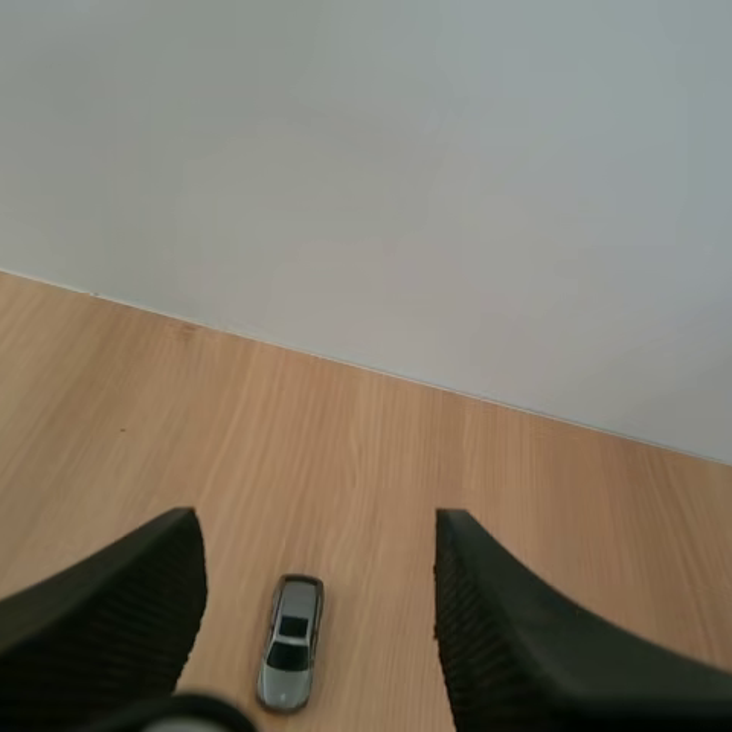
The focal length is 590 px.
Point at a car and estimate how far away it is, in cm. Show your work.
Location: (285, 671)
Edges: (267, 638), (316, 648)
Apparent size = sqrt((316 - 267)^2 + (648 - 638)^2) = 50 px
Real size ≈ 2.5 cm
Depth = focal length * real size / apparent size = 590 * 2.5 / 50 = 29.5 cm
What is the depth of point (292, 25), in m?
0.280
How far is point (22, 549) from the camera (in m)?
0.306
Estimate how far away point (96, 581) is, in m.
0.089
